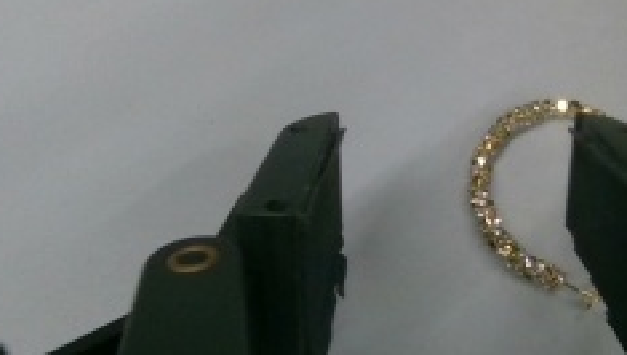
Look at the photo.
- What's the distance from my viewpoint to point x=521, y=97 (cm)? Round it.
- 13 centimetres
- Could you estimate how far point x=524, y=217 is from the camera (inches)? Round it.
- 5 inches
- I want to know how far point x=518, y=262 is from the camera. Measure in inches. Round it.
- 5 inches
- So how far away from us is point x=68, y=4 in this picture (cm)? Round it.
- 16 centimetres
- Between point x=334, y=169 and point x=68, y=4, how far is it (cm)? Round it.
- 11 centimetres
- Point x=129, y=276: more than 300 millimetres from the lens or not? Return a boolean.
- false
